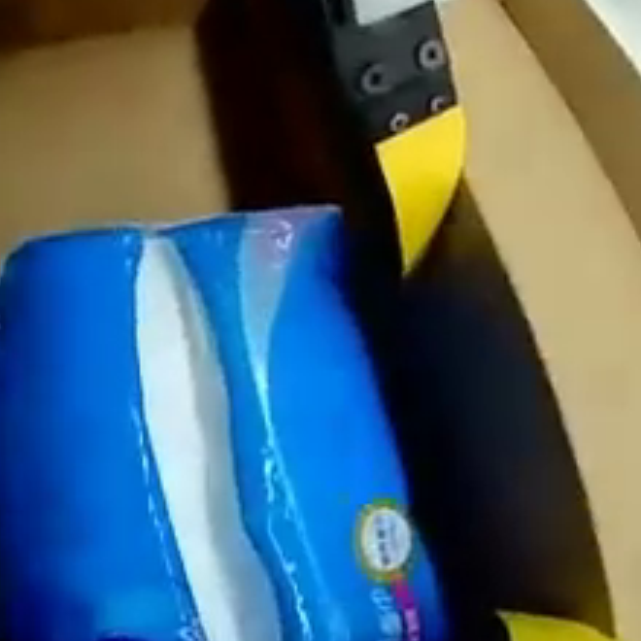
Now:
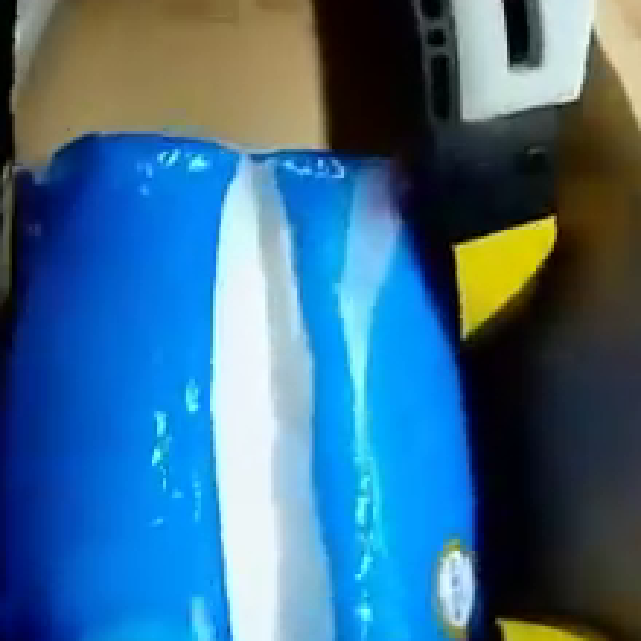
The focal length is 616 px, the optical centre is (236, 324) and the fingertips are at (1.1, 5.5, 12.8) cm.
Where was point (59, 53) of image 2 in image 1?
out of view
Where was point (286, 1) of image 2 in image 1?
[172, 29]
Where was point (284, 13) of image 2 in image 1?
[171, 39]
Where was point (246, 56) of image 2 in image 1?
[146, 83]
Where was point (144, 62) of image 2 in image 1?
[64, 103]
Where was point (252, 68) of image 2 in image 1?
[152, 93]
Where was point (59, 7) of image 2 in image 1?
out of view
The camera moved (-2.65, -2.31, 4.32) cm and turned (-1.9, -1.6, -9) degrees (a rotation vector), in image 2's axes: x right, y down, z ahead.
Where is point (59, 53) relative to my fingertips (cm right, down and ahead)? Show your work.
Match in image 1: out of view, so can't triangulate
Estimated depth ≈ 17.7 cm
Right of the camera ≈ -5.6 cm
Down from the camera ≈ -8.7 cm
Offset = (right, down, depth) - fingertips = (-5.6, -8.7, 17.7) - (1.1, 5.5, 12.8) = (-6.7, -14.2, 4.9) cm
Is that point where the fingertips would close? no
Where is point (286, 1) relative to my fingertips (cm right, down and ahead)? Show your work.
Match in image 1: (172, 29)
Lens distortion: too large to triangulate
Estimated depth ≈ 20.4 cm
Right of the camera ≈ 1.9 cm
Down from the camera ≈ -11.9 cm
Offset = (right, down, depth) - fingertips = (1.9, -11.9, 20.4) - (1.1, 5.5, 12.8) = (0.8, -17.4, 7.6) cm
Is that point where the fingertips would close? no
